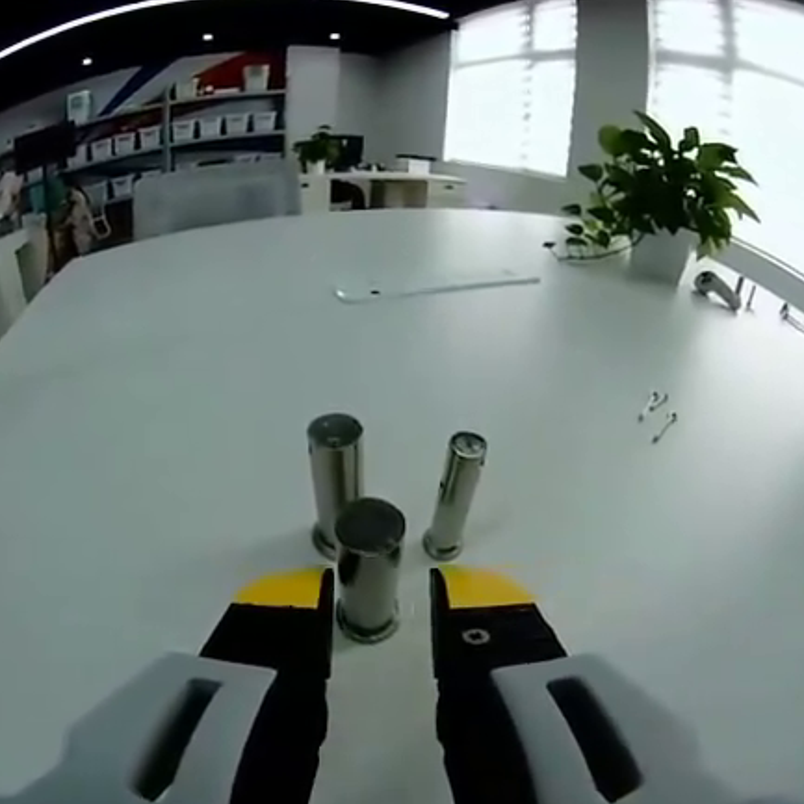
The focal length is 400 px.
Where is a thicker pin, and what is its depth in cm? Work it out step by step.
Position in the image: (335, 478)
Endpoints: (312, 483), (361, 483)
Size in pixels = 361 − 312 = 49 px
Actual size ≈ 1.8 cm
Depth = focal length × actual size / size in pixels = 400 × 1.8 / 49 = 14.7 cm
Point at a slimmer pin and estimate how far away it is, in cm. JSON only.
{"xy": [455, 492], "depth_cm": 13.9}
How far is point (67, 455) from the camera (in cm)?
19.6
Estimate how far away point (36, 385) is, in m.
0.259
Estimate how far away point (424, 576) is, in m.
0.155
